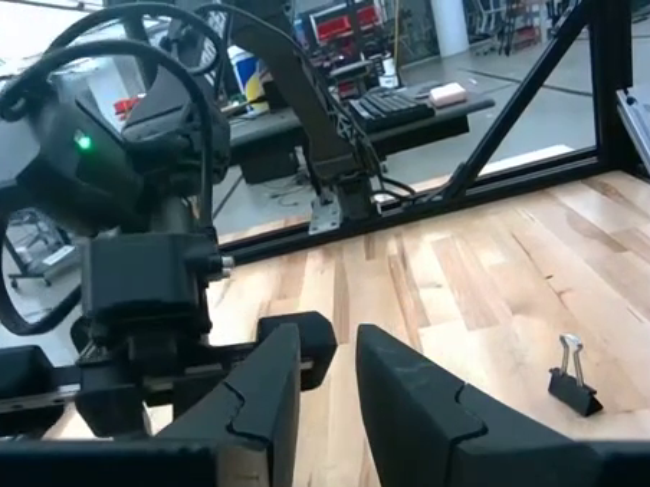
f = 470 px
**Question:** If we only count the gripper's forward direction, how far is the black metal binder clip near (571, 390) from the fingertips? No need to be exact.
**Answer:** 18 cm

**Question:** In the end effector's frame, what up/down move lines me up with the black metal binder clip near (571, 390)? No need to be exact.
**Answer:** Down by 14 cm

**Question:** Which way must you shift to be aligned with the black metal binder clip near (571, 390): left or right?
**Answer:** Right

